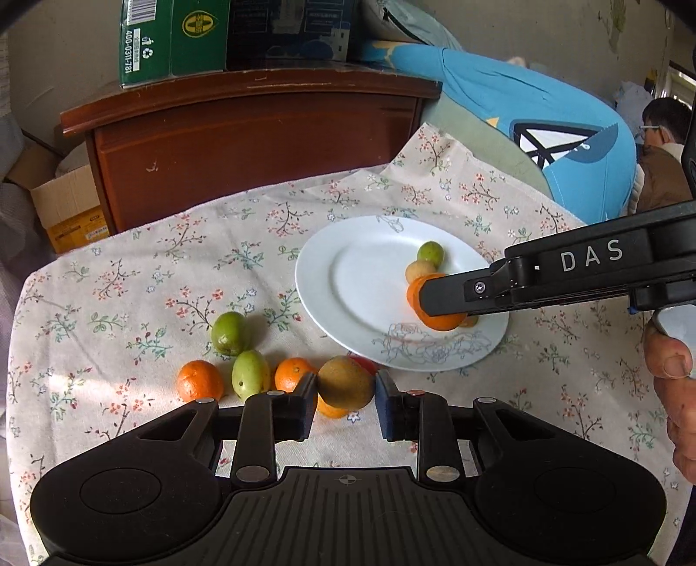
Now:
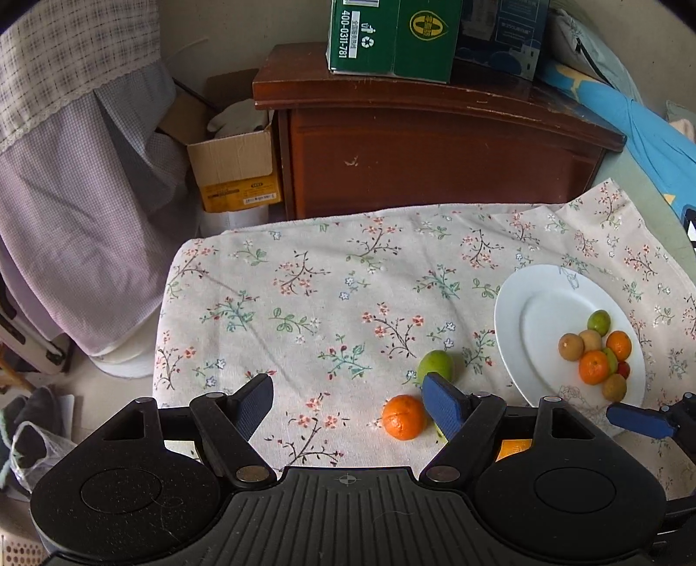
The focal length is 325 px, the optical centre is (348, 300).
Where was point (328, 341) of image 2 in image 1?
[134, 331]
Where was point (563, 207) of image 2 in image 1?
[386, 167]
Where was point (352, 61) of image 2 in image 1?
[136, 73]
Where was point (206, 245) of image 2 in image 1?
[42, 273]
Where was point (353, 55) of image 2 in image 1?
[136, 67]
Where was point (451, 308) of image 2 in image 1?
[253, 277]
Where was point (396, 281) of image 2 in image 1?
[197, 265]
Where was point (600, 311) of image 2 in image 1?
[429, 243]
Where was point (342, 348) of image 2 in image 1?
[147, 335]
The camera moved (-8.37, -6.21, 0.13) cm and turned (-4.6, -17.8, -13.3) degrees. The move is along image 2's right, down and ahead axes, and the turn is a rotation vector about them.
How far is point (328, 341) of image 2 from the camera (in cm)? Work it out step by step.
Match in image 1: (134, 331)
Lens distortion: too large to triangulate
Depth by eye ≈ 27.3 cm
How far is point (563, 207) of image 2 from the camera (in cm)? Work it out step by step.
Match in image 1: (386, 167)
Lens distortion: too large to triangulate
Depth by eye ≈ 40.5 cm
